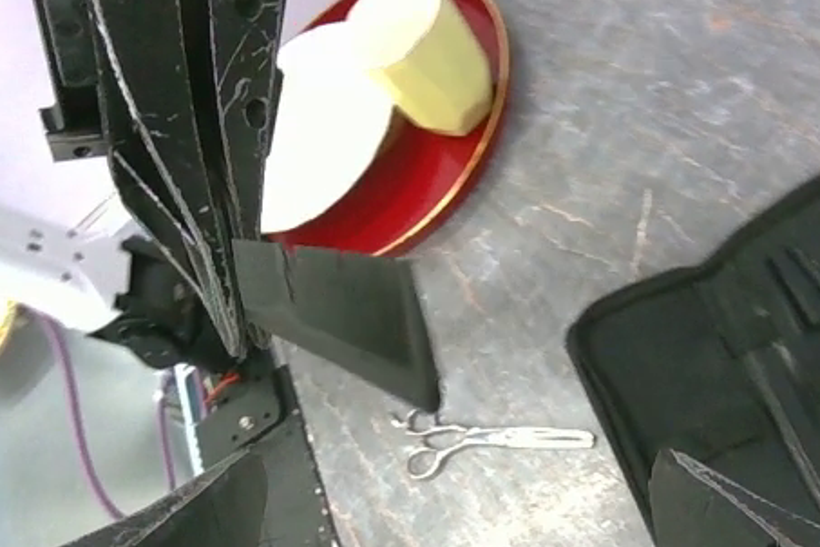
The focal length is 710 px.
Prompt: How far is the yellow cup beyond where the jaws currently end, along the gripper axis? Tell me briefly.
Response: 41.2 centimetres along the approach axis.

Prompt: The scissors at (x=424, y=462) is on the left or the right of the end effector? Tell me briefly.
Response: Left.

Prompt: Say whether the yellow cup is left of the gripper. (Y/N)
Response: Y.

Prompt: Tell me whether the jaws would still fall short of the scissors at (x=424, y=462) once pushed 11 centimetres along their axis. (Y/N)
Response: Y.

